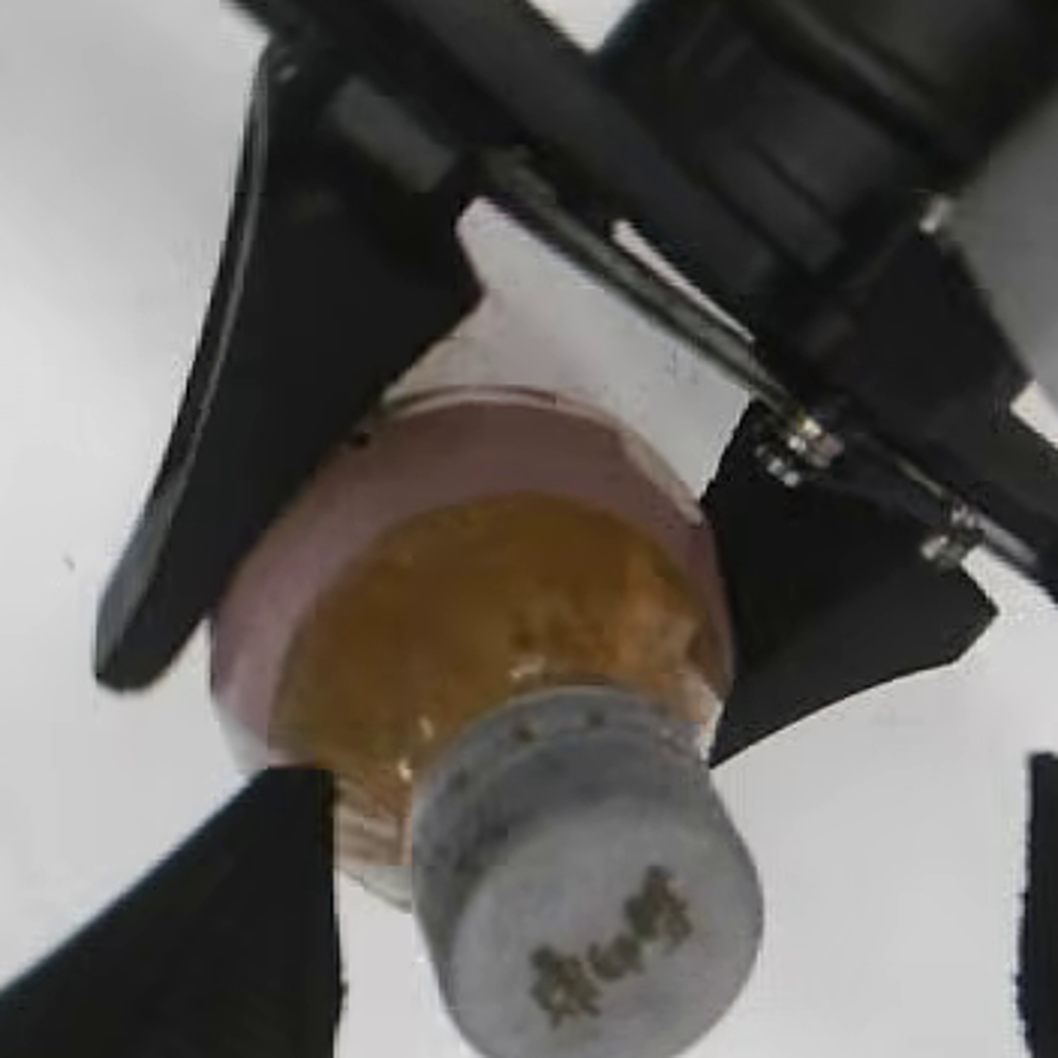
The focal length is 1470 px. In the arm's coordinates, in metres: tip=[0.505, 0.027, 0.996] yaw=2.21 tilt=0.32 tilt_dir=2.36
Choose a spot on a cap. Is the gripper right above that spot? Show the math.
Cap: pixel (587, 882)
Going straight down, the gripper lands at: (646, 802)
Offset right in the picture ≈ -0.006 m
Offset up in the picture ≈ -0.004 m
Picture right, in the arm's axes = (cos(yaw), sin(yaw)) = (cos(2.21), sin(2.21)) = (-0.597, 0.803)
Picture up, in the arm's axes = (-sin(yaw), cos(yaw)) = (-0.803, -0.597)
Move = offset right × picture right + offset up × picture up = -0.006 × (-0.597, 0.803) + (-0.004) × (-0.803, -0.597) = (0.007, -0.002) m
Target = tip + move = (0.505, 0.027) + (0.007, -0.002) = (0.512, 0.025) m
Distance to move = √(0.007² + (-0.002)²) = 0.007 m
Lined up (within 0.02 m)? 0.007 < 0.02, so yes
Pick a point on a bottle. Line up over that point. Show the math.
Bottle: pixel (491, 611)
Going straight down, the gripper lands at: (646, 802)
Offset right in the picture ≈ -0.006 m
Offset up in the picture ≈ 0.006 m
Picture right, in the arm's axes = (cos(yaw), sin(yaw)) = (cos(2.21), sin(2.21)) = (-0.597, 0.803)
Picture up, in the arm's axes = (-sin(yaw), cos(yaw)) = (-0.803, -0.597)
Move = offset right × picture right + offset up × picture up = -0.006 × (-0.597, 0.803) + 0.006 × (-0.803, -0.597) = (-0.001, -0.008) m
Target = tip + move = (0.505, 0.027) + (-0.001, -0.008) = (0.504, 0.019) m
Distance to move = √((-0.001)² + (-0.008)²) = 0.008 m
Lined up before moving (within 0.02 m)? 0.008 < 0.02, so yes
